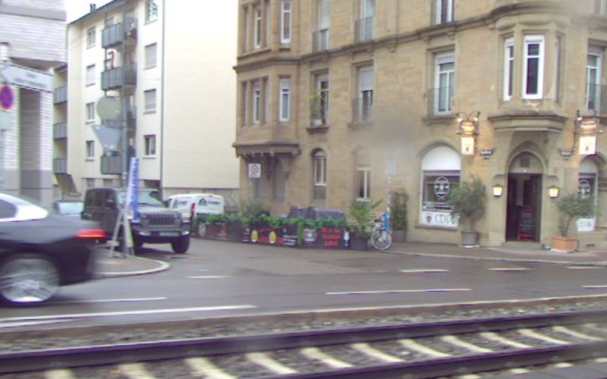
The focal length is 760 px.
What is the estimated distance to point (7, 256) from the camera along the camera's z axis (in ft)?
30.1

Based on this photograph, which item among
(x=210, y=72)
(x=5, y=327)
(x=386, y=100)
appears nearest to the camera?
(x=5, y=327)

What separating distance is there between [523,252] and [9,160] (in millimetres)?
14845

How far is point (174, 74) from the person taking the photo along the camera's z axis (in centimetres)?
4608

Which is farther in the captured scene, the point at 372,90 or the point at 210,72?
the point at 210,72

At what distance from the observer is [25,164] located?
631 inches

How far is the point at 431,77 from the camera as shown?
2787 centimetres

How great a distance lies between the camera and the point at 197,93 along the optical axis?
155 ft

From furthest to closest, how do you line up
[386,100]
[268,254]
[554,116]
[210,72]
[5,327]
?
[210,72] → [386,100] → [554,116] → [268,254] → [5,327]

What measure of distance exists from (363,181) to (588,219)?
28.2 feet

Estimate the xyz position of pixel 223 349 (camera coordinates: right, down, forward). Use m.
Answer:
(-0.79, 1.50, 7.31)

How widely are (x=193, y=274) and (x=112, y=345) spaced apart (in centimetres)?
681

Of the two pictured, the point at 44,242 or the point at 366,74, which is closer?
the point at 44,242

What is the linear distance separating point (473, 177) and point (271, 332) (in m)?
18.7

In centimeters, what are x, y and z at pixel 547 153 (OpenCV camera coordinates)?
(771, -110, 2492)

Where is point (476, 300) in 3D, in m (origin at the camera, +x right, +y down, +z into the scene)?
(2.31, 1.44, 10.35)

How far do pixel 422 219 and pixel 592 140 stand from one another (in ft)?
20.1

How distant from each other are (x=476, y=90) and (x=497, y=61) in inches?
46.6

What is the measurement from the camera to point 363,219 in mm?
25309

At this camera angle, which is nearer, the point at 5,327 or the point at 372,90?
the point at 5,327

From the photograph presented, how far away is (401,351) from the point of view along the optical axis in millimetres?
7816

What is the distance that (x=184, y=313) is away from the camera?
7889 millimetres

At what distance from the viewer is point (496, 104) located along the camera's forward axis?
2487 centimetres
